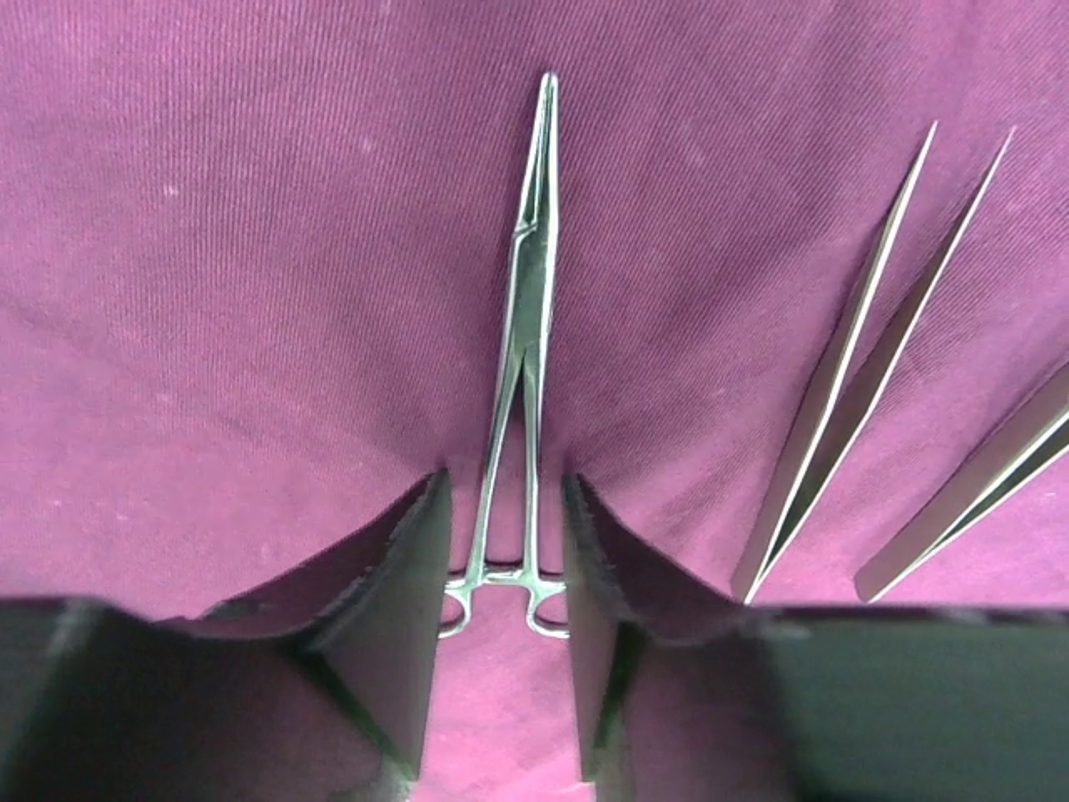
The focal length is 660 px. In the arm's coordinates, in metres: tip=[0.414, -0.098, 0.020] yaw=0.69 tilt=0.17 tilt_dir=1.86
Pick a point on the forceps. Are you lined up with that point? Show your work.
Forceps: at (526, 284)
Spot straight below the gripper: (508, 472)
Gap right in the picture ≈ 0.005 m
Gap up in the picture ≈ 0.050 m
Picture right, in the arm's axes = (cos(yaw), sin(yaw)) = (cos(0.69), sin(0.69)) = (0.771, 0.637)
Picture up, in the arm's axes = (-sin(yaw), cos(yaw)) = (-0.637, 0.771)
Move = gap right · picture right + gap up · picture up = 0.005 · (0.771, 0.637) + 0.050 · (-0.637, 0.771) = (-0.028, 0.042) m
New position = tip + move = (0.414, -0.098) + (-0.028, 0.042) = (0.386, -0.056) m
Distance to move = √((-0.028)² + 0.042²) = 0.050 m
Lined up (within 0.02 m)? 0.050 ≥ 0.02, so no
